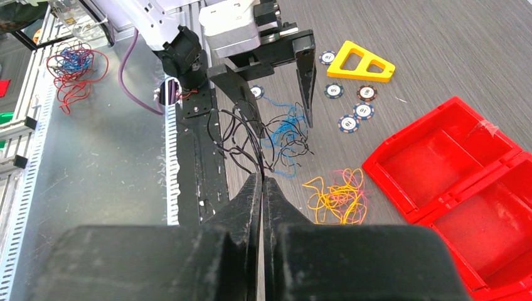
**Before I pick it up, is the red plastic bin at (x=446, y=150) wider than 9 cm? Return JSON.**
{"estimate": true}

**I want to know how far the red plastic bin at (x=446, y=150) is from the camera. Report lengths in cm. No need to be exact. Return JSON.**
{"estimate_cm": 47}

